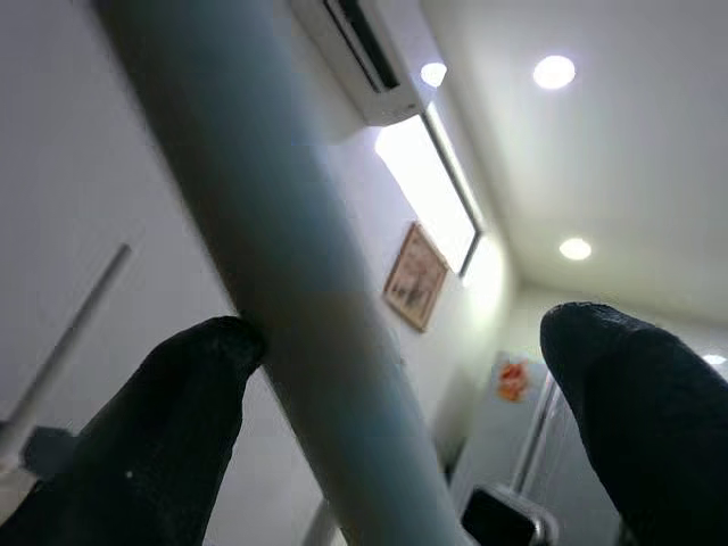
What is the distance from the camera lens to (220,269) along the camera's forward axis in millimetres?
94

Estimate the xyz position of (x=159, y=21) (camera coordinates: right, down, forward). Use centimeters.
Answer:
(-3.4, -4.0, 7.3)

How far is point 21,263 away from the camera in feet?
2.456

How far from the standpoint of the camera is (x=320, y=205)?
0.293ft

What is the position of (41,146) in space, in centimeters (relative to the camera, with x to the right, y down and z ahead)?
(-53.4, -19.8, 73.9)

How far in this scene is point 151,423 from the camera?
0.209 ft

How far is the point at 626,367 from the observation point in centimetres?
7.2

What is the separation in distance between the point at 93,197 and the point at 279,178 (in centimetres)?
83.2

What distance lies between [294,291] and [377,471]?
0.149ft

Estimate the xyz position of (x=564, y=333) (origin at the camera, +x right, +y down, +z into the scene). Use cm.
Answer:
(3.8, 1.3, 9.1)

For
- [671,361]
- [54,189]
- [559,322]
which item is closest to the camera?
[671,361]

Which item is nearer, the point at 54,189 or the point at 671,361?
the point at 671,361

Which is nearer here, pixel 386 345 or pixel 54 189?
pixel 386 345

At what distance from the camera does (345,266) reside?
9.4 centimetres

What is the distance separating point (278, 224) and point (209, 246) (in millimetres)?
17

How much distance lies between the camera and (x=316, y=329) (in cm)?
9.3

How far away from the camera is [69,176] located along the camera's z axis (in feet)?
2.490

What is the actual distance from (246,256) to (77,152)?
83.5 centimetres

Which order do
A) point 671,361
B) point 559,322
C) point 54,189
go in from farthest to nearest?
point 54,189 > point 559,322 > point 671,361

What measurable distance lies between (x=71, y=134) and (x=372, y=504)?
858 millimetres

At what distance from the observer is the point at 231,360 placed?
82 millimetres
